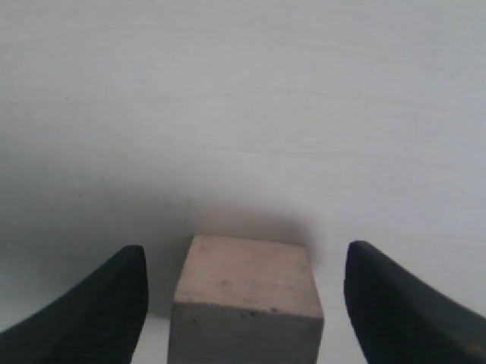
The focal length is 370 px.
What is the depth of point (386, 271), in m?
0.10
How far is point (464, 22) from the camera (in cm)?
11.5
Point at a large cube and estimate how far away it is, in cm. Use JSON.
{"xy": [247, 306], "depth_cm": 9.8}
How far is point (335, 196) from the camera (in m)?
0.13
